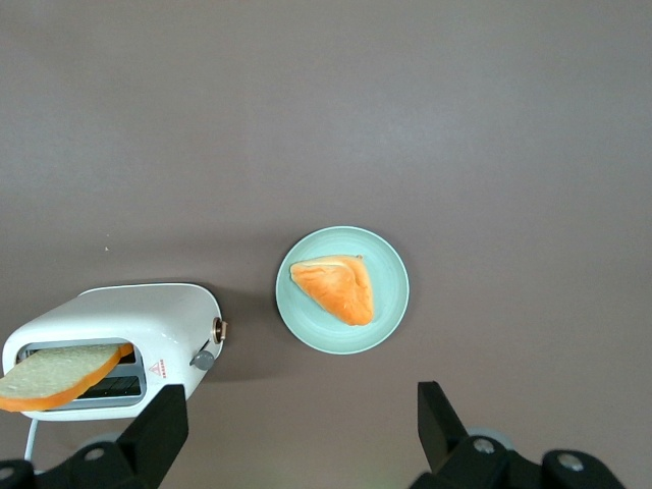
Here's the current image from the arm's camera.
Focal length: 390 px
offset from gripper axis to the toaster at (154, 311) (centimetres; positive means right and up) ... -21.2, -7.1
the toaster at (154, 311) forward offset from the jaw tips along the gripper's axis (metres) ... 0.325
